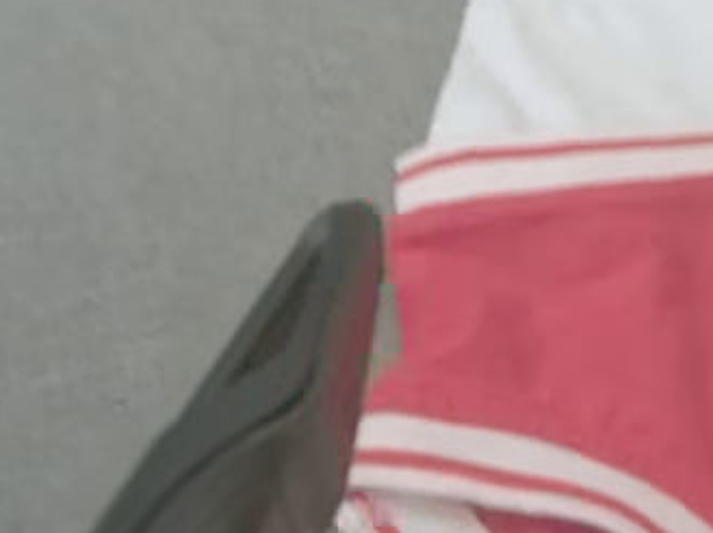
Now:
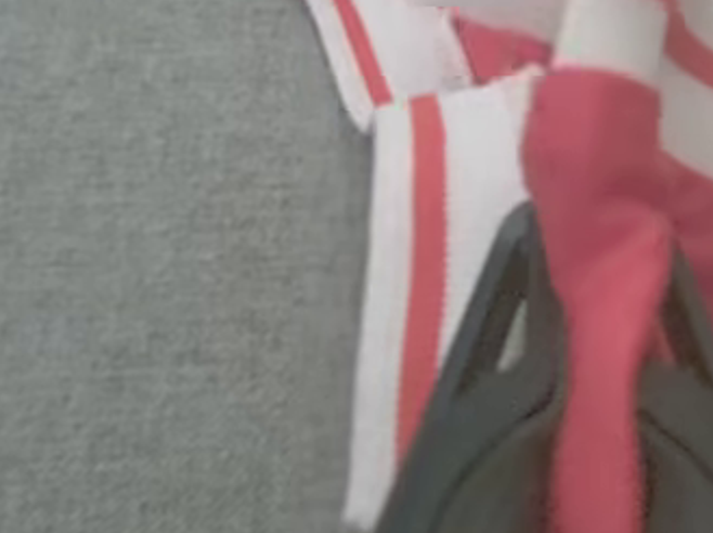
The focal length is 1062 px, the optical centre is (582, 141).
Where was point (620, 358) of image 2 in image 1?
out of view
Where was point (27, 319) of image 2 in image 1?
out of view
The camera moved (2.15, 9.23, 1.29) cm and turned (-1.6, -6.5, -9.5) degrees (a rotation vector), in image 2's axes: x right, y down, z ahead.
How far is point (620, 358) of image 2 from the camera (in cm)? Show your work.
In image 1: out of view, so can't triangulate
Estimated depth ≈ 8.2 cm
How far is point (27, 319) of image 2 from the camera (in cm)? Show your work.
In image 1: out of view, so can't triangulate
Estimated depth ≈ 14.4 cm
